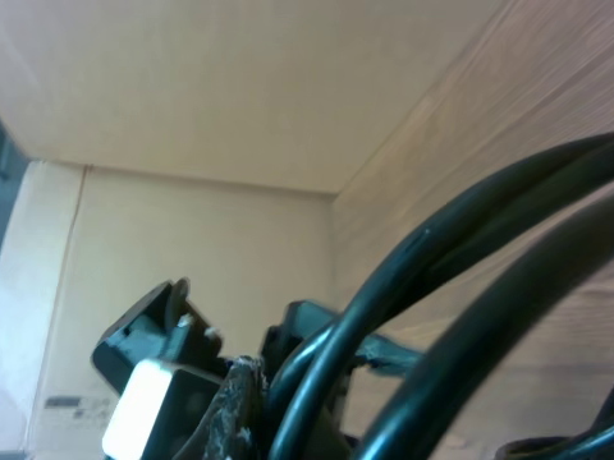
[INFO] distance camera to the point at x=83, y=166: 1032 millimeters
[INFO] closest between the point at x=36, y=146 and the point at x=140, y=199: The point at x=36, y=146
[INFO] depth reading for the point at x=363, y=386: 889 millimeters
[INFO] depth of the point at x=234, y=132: 824 millimeters
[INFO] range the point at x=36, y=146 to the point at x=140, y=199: 264 millimeters
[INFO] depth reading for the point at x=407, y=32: 596 millimeters
